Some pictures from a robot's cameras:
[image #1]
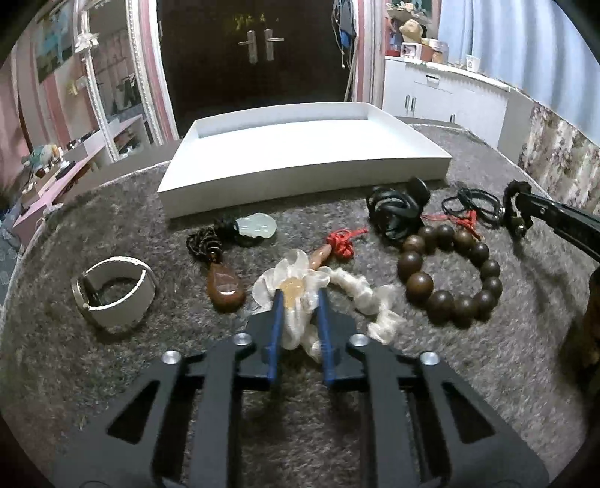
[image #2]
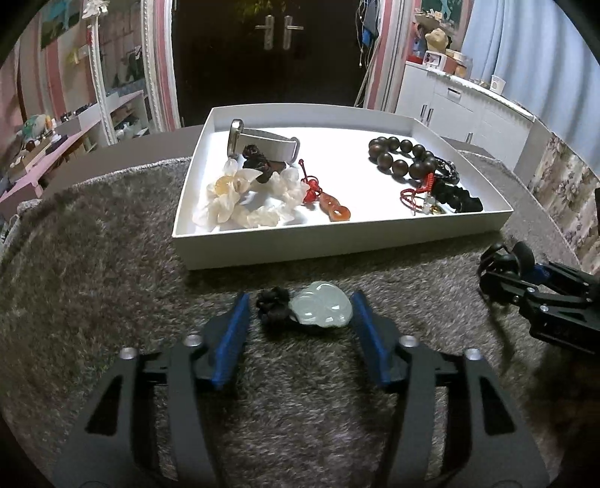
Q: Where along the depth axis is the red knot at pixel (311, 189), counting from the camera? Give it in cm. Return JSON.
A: {"estimate_cm": 18.8}
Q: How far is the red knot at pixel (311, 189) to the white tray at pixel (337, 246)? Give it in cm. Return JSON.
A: {"estimate_cm": 6.1}
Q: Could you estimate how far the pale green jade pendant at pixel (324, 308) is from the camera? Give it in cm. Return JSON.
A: {"estimate_cm": 12.6}
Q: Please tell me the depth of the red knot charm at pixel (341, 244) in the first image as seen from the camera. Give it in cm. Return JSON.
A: {"estimate_cm": 16.8}
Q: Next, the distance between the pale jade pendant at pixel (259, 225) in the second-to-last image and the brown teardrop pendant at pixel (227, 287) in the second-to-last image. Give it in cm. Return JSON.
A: {"estimate_cm": 6.3}
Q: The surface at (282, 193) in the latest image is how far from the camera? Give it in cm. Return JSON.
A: {"estimate_cm": 16.8}
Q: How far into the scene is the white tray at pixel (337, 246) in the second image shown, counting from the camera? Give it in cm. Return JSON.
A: {"estimate_cm": 15.0}
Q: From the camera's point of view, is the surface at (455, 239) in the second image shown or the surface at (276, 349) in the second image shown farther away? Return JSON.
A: {"estimate": "surface at (455, 239) in the second image shown"}
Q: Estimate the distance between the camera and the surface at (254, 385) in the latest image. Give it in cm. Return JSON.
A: {"estimate_cm": 10.1}
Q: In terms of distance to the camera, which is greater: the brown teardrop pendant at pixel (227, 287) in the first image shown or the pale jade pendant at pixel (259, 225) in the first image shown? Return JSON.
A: {"estimate": "pale jade pendant"}
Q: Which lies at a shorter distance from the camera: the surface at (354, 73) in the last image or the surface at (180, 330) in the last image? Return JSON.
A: {"estimate": "surface at (180, 330) in the last image"}
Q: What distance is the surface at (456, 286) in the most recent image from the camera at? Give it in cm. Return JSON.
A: {"estimate_cm": 15.1}
